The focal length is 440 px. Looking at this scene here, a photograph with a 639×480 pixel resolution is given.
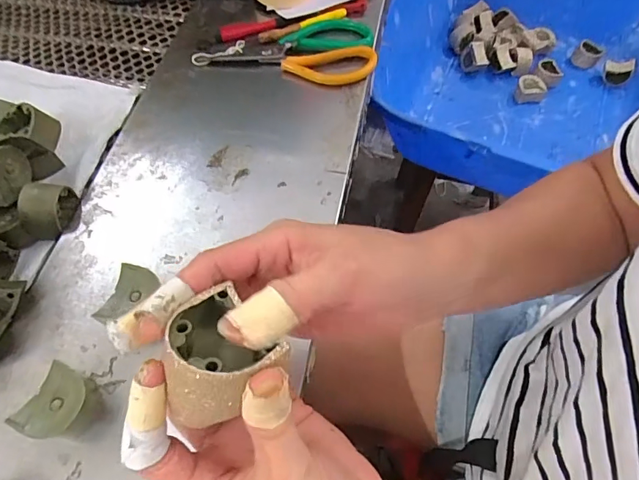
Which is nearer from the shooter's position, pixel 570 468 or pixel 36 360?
pixel 570 468

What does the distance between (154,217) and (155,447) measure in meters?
0.243

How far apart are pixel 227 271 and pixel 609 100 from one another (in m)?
0.889

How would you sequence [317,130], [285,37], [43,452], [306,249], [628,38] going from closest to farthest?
[306,249], [43,452], [317,130], [285,37], [628,38]

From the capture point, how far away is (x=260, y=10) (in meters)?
0.540

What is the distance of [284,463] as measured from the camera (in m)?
0.174

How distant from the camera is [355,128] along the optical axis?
0.436 metres

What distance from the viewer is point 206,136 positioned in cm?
43.1

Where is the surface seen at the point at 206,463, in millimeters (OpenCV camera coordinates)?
(-52, 103, 200)

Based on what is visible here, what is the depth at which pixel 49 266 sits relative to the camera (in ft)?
1.215

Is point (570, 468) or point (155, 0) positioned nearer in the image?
point (570, 468)

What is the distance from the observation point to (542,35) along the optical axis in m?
0.862

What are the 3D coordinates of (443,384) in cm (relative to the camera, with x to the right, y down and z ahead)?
(11.9, 13.9, 41.9)

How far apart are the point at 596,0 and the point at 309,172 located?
2.638 ft

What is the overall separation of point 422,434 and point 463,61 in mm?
694

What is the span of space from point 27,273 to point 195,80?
0.256m

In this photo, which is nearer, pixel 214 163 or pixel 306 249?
pixel 306 249

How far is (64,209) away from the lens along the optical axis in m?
0.401

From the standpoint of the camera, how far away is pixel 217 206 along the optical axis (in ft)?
1.288

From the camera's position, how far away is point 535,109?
805 mm

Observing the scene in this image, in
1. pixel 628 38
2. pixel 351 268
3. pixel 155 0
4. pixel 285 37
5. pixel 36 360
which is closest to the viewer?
pixel 351 268

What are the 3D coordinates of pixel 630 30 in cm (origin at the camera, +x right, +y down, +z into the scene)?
(60.2, -40.4, 84.2)

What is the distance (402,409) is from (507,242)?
238mm
